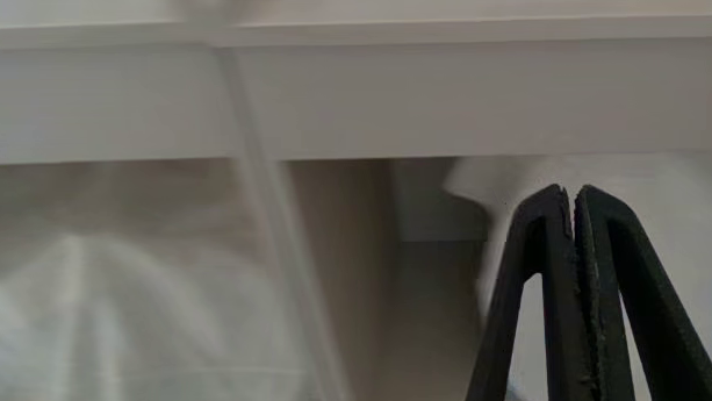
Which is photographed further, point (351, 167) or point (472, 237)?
point (472, 237)

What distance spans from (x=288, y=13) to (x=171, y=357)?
45.4cm

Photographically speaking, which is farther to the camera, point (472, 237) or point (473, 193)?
point (472, 237)

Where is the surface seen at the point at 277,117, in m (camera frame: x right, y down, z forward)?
(-0.049, -0.054, 0.525)

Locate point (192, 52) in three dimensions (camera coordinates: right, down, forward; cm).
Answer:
(-9.7, -9.0, 50.3)

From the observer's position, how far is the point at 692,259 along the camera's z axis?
0.65 m

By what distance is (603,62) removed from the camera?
17.60 inches

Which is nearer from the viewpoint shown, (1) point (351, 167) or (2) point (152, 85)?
(2) point (152, 85)

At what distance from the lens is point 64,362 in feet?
2.73

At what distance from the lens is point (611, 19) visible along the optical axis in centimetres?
42.9

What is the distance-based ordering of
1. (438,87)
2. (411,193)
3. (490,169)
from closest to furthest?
(438,87)
(490,169)
(411,193)

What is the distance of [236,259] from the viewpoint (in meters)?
0.80

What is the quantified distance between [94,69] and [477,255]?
0.57 metres

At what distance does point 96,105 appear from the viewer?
539 millimetres

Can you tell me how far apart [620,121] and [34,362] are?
658 millimetres

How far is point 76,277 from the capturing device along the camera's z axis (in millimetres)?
800

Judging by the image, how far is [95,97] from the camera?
0.54 m

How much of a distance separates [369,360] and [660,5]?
0.51 m

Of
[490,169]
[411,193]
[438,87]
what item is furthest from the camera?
[411,193]

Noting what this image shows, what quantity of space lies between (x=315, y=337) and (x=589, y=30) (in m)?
0.36

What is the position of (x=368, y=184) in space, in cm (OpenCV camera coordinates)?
(1.7, -1.7, 82.6)

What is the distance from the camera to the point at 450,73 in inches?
18.61

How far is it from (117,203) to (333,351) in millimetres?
290
